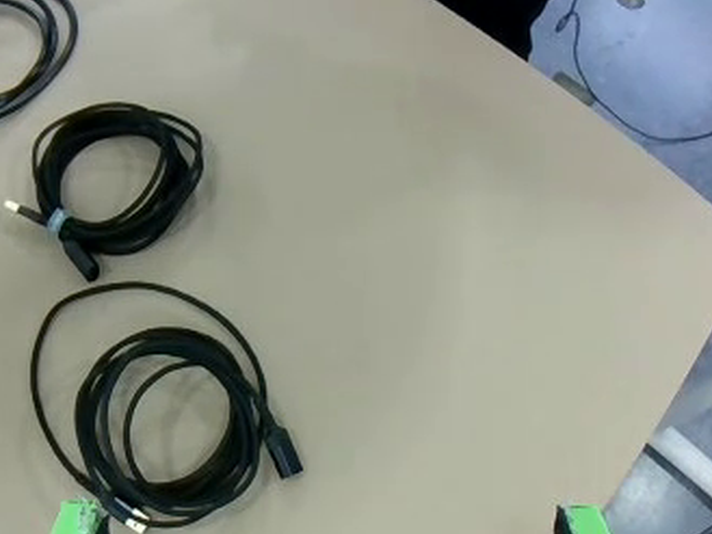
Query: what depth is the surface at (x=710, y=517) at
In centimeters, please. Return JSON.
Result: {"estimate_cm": 142.1}
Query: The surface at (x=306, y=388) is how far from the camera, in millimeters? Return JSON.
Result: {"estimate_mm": 527}
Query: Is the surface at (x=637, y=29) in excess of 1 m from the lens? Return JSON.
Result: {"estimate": true}
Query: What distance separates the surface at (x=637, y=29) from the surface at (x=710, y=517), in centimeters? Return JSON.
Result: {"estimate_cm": 122.6}
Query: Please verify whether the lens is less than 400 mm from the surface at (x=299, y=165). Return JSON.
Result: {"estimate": false}
